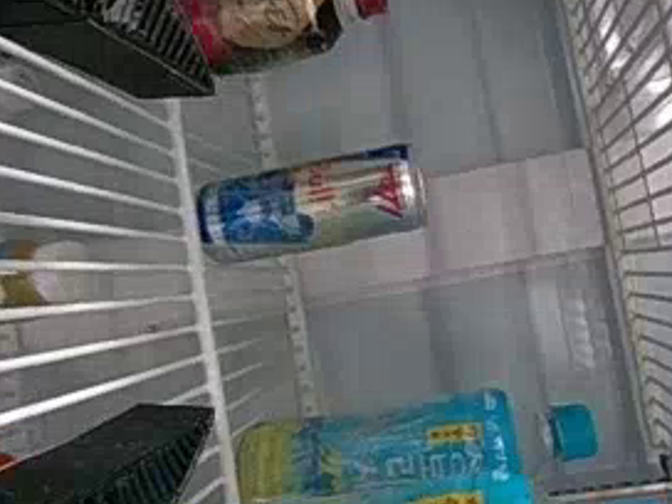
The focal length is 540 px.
Which one is less deep in the scene, the can near (307, 201) or point (525, 233)? Use a full sentence.
=> Between the can near (307, 201) and point (525, 233), the lens is nearest to the can near (307, 201).
At what distance from the camera does point (174, 38) appear (mm)? Use a full sentence.
=> The range from the camera to point (174, 38) is 157 millimetres.
Estimate depth: point (191, 287). Report lengths in mm. Use a full sentence.
=> The estimated depth of point (191, 287) from the camera is 326 millimetres.
